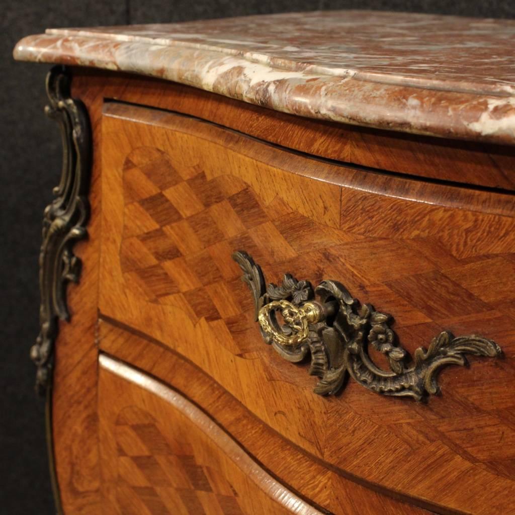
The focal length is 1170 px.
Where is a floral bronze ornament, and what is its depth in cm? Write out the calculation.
Location: (61, 218)
Endpoints: (40, 393), (66, 71)
Span in pixels = √((66 − 40)² + (393 − 71)²) = 323 px
Actual span ≈ 24.8 cm
Distance from the camera = focal length × actual span / span in pixels = 1170 × 24.8 / 323 = 89.8 cm
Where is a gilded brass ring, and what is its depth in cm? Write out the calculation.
Location: (291, 320)
Endpoints: (260, 325), (321, 316)
Span in pixels = √((321 − 260)² + (325 − 316)²) = 62 px
Actual span ≈ 3.7 cm
Distance from the camera = focal length × actual span / span in pixels = 1170 × 3.7 / 62 = 69.8 cm
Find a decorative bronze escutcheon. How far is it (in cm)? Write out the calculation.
Location: (349, 337)
Endpoints: (242, 279), (498, 356)
Span in pixels = √((498 − 242)² + (356 − 279)²) = 267 px
Actual span ≈ 15.6 cm
Distance from the camera = focal length × actual span / span in pixels = 1170 × 15.6 / 267 = 68.4 cm
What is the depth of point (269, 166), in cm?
71.5
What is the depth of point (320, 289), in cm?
69.0
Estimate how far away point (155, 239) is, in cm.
84.1
